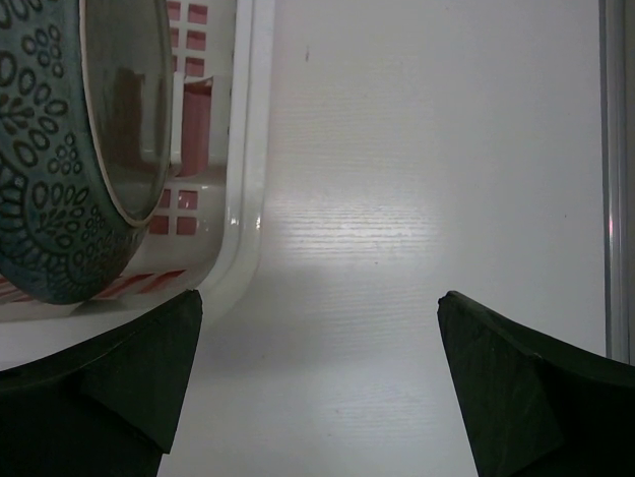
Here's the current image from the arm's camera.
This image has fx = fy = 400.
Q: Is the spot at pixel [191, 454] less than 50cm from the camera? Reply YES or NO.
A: YES
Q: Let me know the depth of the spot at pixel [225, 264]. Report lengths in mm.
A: 171mm.
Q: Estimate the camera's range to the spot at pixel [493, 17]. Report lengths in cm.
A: About 34.5cm from the camera.
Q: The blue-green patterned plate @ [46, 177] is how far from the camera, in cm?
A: Roughly 12.4cm from the viewpoint.
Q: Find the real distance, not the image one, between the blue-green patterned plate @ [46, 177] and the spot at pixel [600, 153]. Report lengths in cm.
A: Close to 42.0cm.
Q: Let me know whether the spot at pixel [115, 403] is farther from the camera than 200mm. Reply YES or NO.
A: NO
